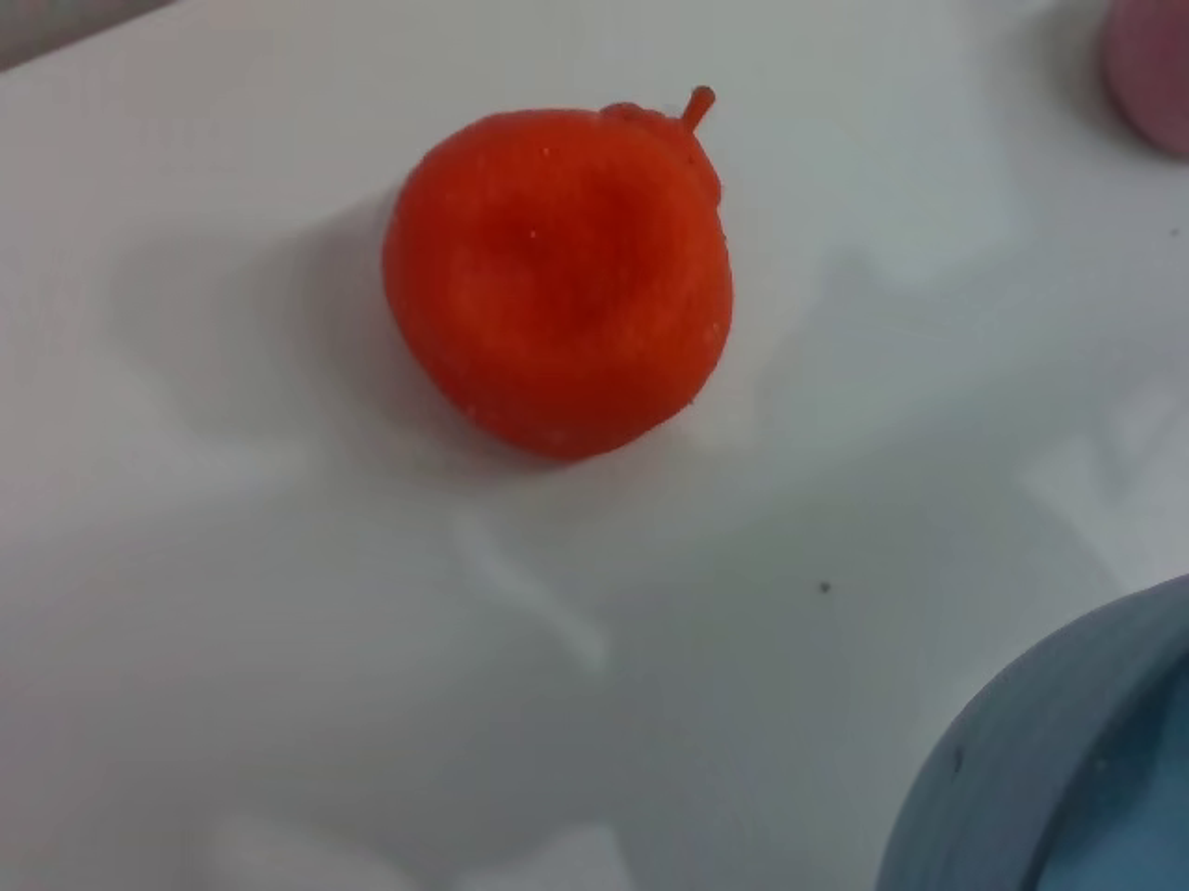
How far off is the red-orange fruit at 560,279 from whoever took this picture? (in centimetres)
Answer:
Roughly 25.1 cm
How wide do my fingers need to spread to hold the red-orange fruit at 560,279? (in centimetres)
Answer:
Roughly 7.9 cm
